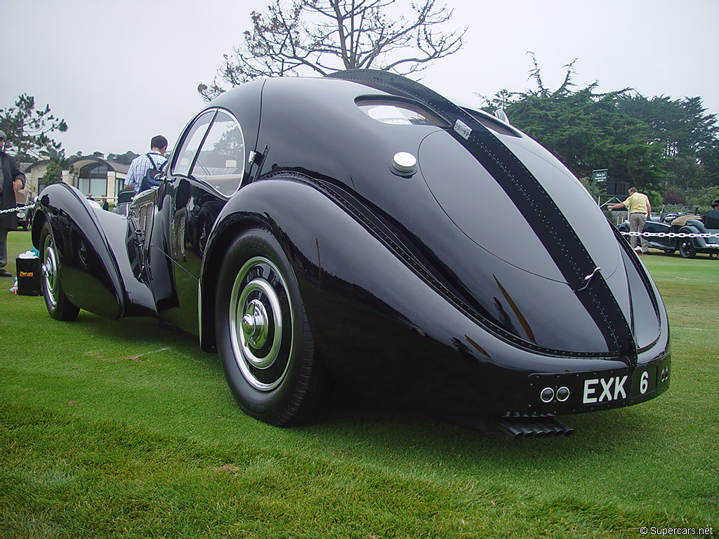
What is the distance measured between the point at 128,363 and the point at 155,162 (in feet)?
11.8

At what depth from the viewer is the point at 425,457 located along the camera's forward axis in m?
2.05

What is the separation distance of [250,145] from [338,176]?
0.67m

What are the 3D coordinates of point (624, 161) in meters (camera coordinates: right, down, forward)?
(17.20, -7.04, 37.94)

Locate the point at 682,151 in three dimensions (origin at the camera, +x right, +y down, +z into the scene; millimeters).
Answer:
(37401, -13604, 67625)

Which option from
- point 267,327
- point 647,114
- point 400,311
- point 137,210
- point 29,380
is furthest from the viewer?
point 647,114

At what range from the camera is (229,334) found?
2.58 metres

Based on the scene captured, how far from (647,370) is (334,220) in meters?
1.21

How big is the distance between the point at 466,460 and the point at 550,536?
0.51 meters

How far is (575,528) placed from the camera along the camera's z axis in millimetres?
1599

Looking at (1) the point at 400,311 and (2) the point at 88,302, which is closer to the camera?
(1) the point at 400,311

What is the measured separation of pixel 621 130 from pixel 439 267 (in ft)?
136

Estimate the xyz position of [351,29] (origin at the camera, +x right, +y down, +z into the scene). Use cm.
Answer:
(-26, -765, 1866)

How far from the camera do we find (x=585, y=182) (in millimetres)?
40250

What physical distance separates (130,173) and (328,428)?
5468 millimetres

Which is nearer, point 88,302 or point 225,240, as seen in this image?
point 225,240

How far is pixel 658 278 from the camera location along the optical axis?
9016mm

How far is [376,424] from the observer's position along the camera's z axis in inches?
93.0

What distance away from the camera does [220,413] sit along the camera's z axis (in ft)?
8.09

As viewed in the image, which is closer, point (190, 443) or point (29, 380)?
point (190, 443)

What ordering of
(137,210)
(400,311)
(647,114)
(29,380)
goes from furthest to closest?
(647,114), (137,210), (29,380), (400,311)

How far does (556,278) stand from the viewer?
2.07 metres

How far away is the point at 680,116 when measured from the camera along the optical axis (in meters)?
70.1
